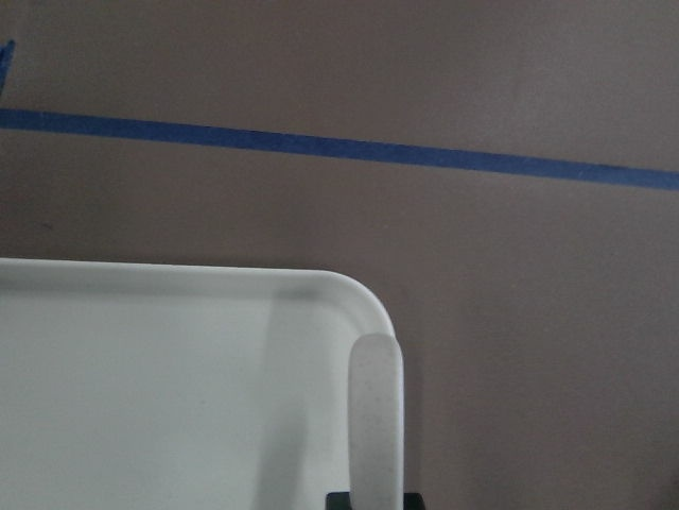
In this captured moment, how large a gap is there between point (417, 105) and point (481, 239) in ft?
0.244

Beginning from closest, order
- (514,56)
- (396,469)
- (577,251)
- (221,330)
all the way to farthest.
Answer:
(396,469) < (221,330) < (577,251) < (514,56)

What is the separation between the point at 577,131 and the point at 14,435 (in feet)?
0.951

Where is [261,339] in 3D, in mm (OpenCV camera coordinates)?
(-34, 35, 212)

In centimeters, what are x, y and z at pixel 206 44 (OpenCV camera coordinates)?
(-6.7, -10.7, 24.7)

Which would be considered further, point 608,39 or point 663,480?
point 608,39

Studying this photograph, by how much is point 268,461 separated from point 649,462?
0.165 metres

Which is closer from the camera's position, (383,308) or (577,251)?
(383,308)

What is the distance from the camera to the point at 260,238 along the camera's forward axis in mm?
225

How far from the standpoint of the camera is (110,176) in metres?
0.227

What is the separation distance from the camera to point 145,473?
196mm

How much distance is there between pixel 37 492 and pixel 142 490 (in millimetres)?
40

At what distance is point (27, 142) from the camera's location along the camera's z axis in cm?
22.8

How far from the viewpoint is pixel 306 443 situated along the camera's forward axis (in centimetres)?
20.3

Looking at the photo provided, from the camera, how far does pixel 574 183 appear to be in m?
0.243

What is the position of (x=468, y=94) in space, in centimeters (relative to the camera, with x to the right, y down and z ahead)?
(6.5, -8.3, 25.1)

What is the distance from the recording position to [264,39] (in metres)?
0.250

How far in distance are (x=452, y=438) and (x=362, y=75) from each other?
0.177m

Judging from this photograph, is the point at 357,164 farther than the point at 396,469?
Yes

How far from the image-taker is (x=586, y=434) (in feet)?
0.705

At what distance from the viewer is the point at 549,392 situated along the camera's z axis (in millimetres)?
218

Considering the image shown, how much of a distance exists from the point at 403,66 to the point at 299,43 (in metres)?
0.054

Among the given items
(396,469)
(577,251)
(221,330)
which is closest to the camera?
(396,469)
